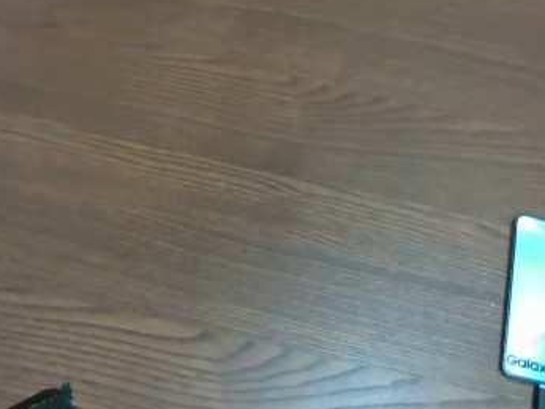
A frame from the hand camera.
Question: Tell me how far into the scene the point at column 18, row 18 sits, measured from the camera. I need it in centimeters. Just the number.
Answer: 59.0

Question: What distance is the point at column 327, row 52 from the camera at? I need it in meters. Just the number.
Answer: 0.574

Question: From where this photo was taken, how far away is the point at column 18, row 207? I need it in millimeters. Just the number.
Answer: 483

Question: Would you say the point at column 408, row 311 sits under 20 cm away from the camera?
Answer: No

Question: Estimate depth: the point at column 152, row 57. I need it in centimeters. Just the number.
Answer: 56.6

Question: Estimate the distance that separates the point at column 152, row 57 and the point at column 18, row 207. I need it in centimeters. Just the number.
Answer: 20.5

